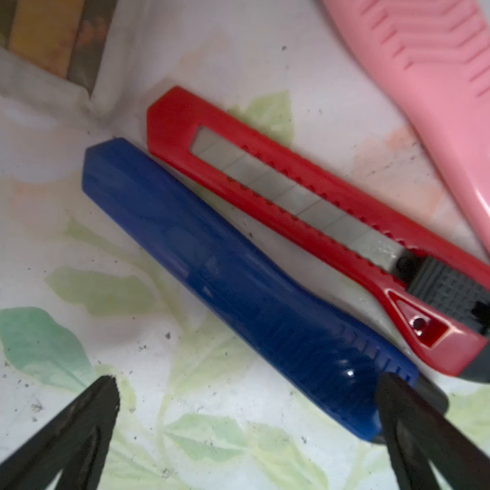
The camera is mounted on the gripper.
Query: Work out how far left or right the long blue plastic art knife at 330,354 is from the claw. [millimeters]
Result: 28 millimeters to the right
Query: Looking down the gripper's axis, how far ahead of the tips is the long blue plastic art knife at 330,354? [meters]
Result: 0.006 meters
